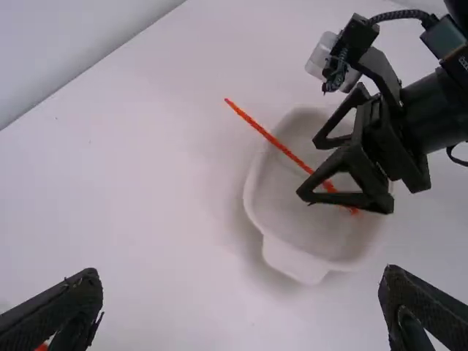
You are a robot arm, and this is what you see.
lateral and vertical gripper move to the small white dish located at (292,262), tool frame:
0.046m right / 0.104m down
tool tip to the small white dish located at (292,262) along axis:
0.123m
